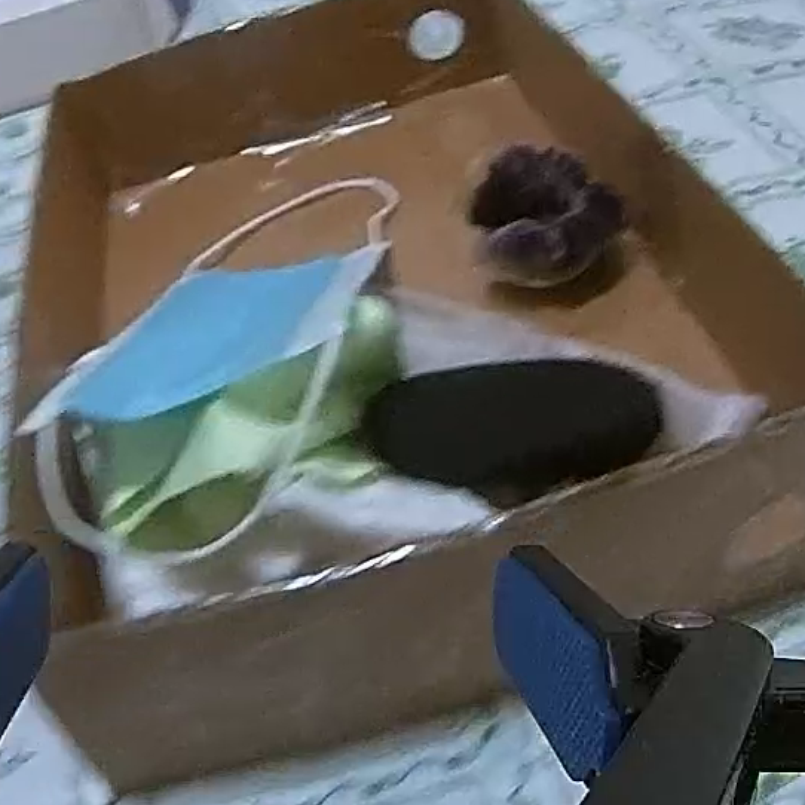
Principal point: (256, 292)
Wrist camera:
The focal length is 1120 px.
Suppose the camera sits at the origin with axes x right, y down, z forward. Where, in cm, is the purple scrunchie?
(10.0, -3.7, 38.4)
